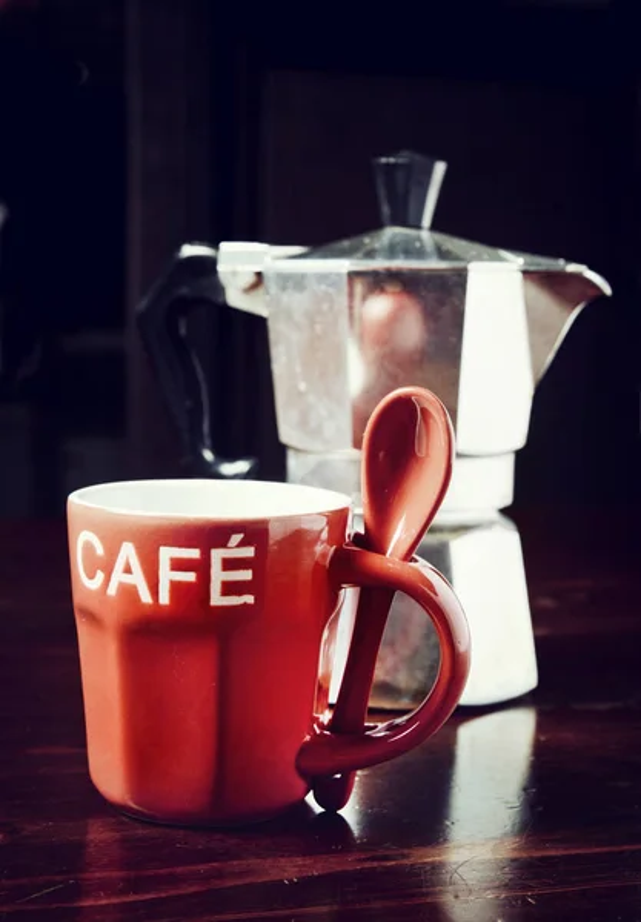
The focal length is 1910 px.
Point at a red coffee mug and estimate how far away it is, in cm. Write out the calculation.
Pixel: (228, 643)
Edges: (68, 520), (391, 756)
Apparent size = sqrt((391 - 68)^2 + (756 - 520)^2) = 400 px
Physical size ≈ 11.2 cm
Distance from the camera = focal length * physical size / apparent size = 1910 * 11.2 / 400 = 53.5 cm
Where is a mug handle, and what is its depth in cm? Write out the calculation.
Pixel: (441, 692)
Edges: (368, 766), (423, 566)
Apparent size = sqrt((423 - 368)^2 + (766 - 566)^2) = 207 px
Physical size ≈ 5.8 cm
Distance from the camera = focal length * physical size / apparent size = 1910 * 5.8 / 207 = 53.5 cm
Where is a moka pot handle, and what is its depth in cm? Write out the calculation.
Pixel: (185, 361)
Edges: (176, 254), (203, 475)
Apparent size = sqrt((203 - 176)^2 + (475 - 254)^2) = 223 px
Physical size ≈ 8.9 cm
Distance from the camera = focal length * physical size / apparent size = 1910 * 8.9 / 223 = 76.2 cm
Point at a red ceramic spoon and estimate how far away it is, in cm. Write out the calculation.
Pixel: (394, 535)
Edges: (329, 809), (421, 388)
Apparent size = sqrt((421 - 329)^2 + (809 - 388)^2) = 431 px
Physical size ≈ 12.4 cm
Distance from the camera = focal length * physical size / apparent size = 1910 * 12.4 / 431 = 55.0 cm
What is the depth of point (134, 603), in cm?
53.0
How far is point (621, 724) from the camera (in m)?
0.66
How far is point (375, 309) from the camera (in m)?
0.69
